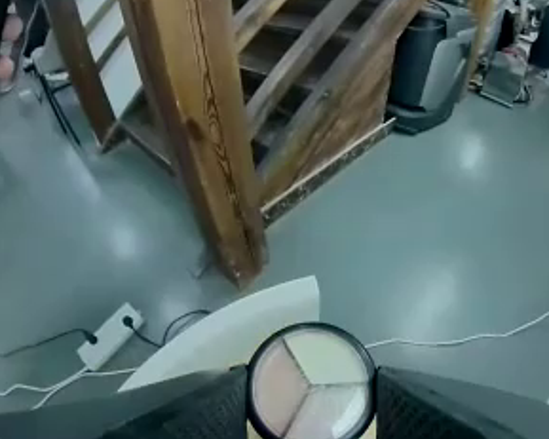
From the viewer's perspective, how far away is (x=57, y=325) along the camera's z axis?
0.93 meters

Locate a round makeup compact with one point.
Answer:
[312, 392]

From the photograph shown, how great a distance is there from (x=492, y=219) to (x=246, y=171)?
110.6 centimetres

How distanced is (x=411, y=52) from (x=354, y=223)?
0.92m

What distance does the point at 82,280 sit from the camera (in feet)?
3.48

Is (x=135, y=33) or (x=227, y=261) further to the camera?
(x=227, y=261)

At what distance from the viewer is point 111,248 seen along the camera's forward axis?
1.16 m

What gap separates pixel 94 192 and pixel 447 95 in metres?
2.03

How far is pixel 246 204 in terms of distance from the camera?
0.78 metres

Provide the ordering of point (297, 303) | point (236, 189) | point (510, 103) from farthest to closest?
point (510, 103) → point (236, 189) → point (297, 303)

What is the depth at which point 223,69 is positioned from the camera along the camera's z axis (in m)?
0.53

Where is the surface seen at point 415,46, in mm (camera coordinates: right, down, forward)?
(665, -863, 1188)

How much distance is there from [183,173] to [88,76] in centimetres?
135.5

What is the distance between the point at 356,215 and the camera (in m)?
1.17

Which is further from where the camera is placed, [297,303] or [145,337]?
[145,337]

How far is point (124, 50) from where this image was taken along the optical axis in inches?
58.59

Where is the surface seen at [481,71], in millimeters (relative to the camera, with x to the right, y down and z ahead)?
(1653, -1249, 1845)

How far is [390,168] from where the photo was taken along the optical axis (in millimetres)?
1344
